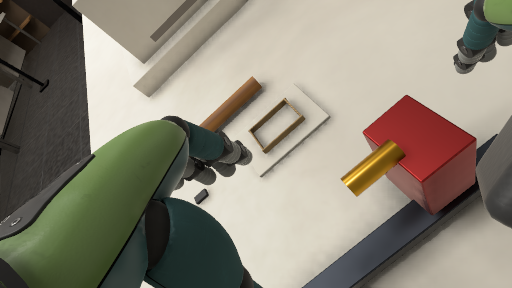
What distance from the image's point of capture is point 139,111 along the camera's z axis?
0.881 metres

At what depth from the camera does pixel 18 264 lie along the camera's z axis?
0.065 metres

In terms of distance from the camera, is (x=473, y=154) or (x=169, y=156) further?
(x=473, y=154)

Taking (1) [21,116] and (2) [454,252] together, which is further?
(1) [21,116]

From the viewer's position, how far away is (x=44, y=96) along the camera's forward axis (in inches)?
172.81

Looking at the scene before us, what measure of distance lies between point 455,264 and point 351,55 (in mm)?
370

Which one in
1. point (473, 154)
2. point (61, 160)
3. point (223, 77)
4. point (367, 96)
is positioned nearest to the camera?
point (473, 154)

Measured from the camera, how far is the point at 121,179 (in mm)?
91

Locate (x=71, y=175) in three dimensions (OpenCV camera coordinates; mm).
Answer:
(-58, 10, 92)

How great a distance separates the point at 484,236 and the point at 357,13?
1.470 feet

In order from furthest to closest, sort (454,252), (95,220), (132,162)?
1. (454,252)
2. (132,162)
3. (95,220)

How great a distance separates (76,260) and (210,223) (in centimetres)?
4.4

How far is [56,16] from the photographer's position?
671.6 cm

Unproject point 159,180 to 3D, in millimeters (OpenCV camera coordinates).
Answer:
(-34, 13, 102)

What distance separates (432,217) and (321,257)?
0.490 feet

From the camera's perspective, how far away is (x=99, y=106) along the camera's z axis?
1.060 metres

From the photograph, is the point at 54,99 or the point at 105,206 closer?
the point at 105,206

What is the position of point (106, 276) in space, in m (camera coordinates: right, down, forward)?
(-0.036, 0.032, 0.071)

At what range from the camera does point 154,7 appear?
2.599 feet

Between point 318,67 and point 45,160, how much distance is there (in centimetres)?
359.2

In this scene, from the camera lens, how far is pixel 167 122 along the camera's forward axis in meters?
0.132

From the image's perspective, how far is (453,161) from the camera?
26.1 cm

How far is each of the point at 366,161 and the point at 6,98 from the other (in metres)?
6.100
